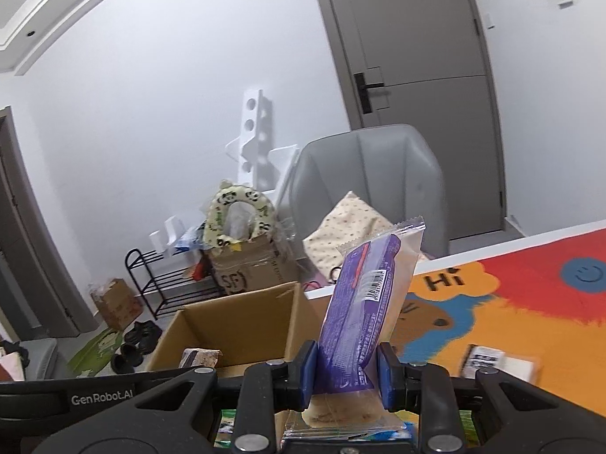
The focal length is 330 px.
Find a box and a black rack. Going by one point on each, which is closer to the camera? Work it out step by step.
Box: at (255, 263), depth: about 173.6 cm
Black rack: at (206, 289), depth: about 204.9 cm
Comparison: 173.6 < 204.9
Closer: box
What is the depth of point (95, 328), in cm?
217.7
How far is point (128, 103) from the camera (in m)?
1.536
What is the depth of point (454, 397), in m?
0.076
